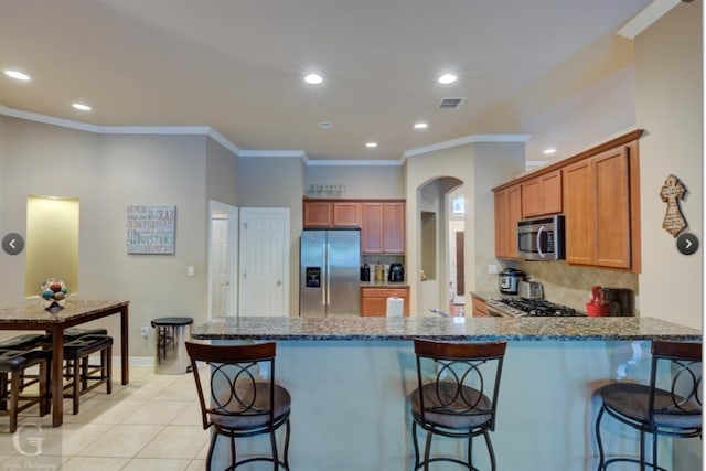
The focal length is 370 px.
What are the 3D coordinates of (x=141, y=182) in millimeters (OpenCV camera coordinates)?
(-2584, -648, 4543)

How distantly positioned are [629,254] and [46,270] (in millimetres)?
5946

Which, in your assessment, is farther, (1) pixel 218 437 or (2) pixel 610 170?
(2) pixel 610 170

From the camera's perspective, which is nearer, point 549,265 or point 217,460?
point 217,460

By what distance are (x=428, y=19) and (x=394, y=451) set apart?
8.66 feet

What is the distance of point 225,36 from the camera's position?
8.46 feet

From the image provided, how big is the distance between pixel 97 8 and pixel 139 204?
267 centimetres

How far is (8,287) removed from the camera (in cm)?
394

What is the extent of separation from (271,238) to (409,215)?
7.15 feet

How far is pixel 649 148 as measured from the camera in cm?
235

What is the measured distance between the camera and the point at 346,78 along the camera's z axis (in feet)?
10.6

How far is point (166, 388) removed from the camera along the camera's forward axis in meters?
3.82

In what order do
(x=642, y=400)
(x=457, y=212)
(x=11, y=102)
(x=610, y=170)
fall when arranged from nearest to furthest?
(x=642, y=400) < (x=610, y=170) < (x=11, y=102) < (x=457, y=212)

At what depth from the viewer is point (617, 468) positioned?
6.82 feet

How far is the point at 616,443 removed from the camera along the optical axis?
209 cm

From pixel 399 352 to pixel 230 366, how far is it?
98 cm

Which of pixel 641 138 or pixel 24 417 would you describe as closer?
pixel 641 138

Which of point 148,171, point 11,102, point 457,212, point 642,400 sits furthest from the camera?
point 457,212

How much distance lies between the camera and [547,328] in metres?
2.06

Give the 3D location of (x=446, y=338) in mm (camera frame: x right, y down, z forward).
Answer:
(481, 529, 1915)

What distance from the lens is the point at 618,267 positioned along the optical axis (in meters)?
2.61

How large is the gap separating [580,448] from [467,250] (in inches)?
119

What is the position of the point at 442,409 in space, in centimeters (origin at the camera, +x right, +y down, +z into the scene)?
(42, 82, 175)
